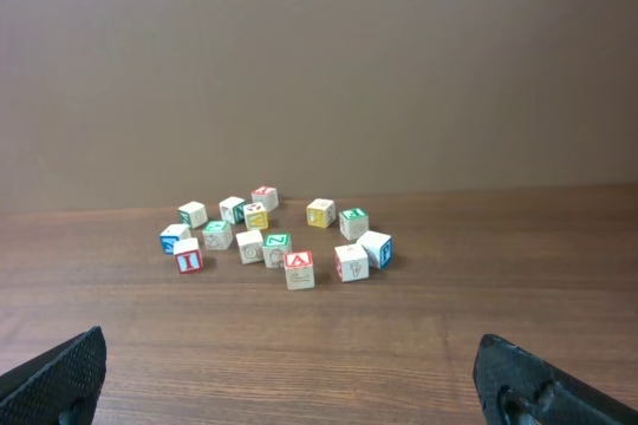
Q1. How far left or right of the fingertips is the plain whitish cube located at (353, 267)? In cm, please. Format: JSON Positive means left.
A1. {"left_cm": -6.7}

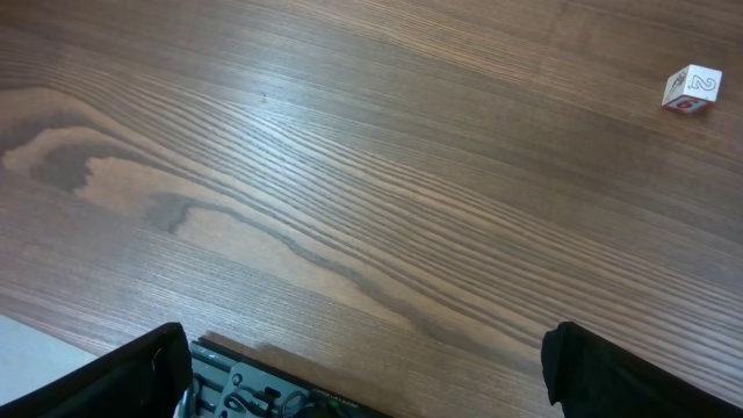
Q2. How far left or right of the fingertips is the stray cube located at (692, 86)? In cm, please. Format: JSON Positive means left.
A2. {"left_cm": -29.5}

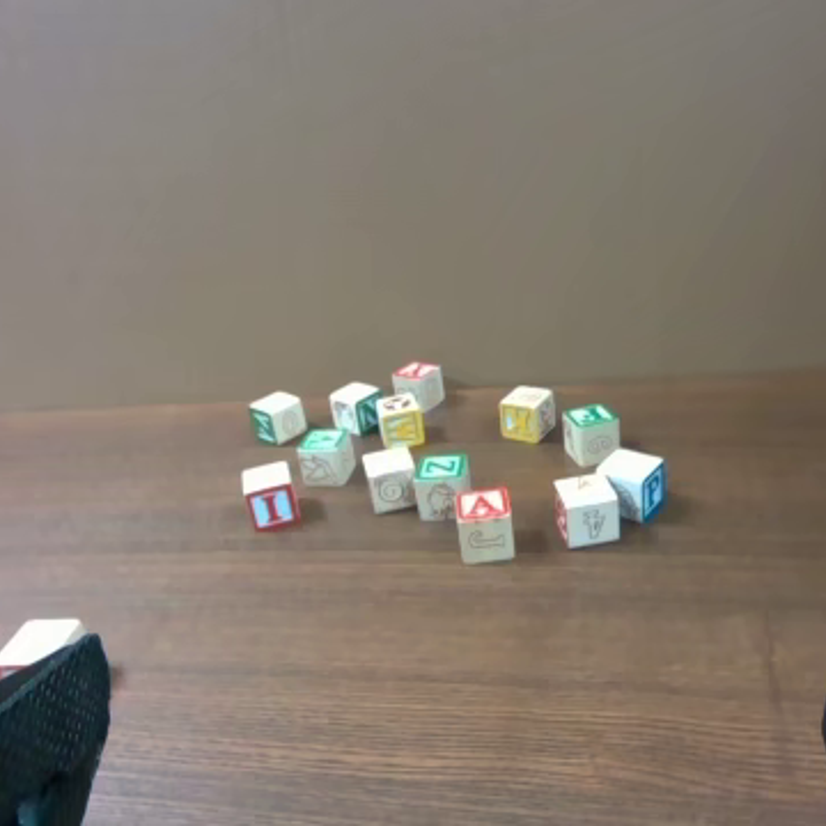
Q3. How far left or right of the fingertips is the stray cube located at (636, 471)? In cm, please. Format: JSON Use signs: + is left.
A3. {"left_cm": -9.7}

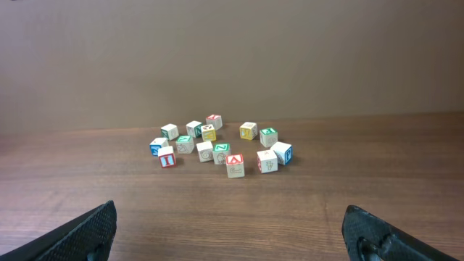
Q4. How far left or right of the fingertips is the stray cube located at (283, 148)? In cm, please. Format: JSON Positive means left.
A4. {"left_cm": -9.7}

